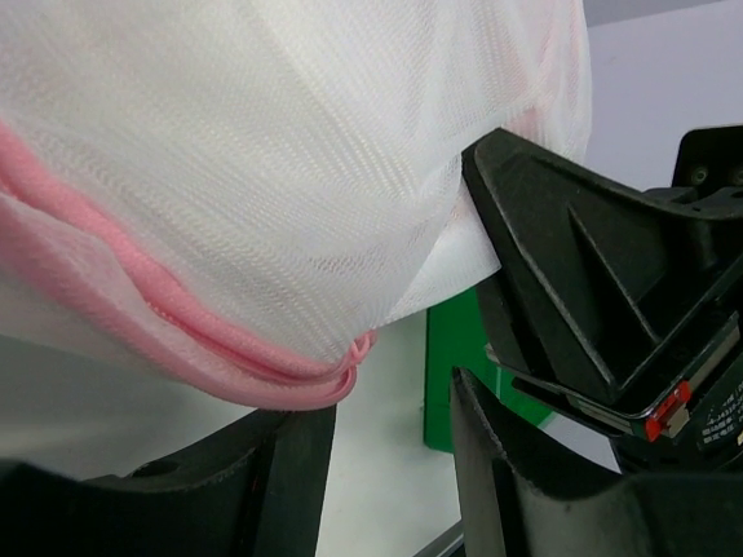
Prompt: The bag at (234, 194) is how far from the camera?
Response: 0.076 meters

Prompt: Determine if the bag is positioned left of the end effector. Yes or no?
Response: Yes

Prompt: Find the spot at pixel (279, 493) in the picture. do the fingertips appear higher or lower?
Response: Higher

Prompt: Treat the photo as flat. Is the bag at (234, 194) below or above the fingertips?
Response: Above

